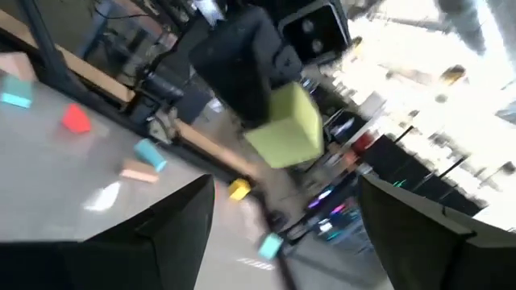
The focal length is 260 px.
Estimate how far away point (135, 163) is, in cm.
44.6
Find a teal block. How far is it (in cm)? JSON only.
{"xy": [272, 242], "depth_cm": 54.2}
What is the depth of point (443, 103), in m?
3.375
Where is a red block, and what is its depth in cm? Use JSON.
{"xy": [76, 120], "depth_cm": 41.6}
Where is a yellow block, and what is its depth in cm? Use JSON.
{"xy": [239, 188], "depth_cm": 61.9}
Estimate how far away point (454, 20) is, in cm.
268.7
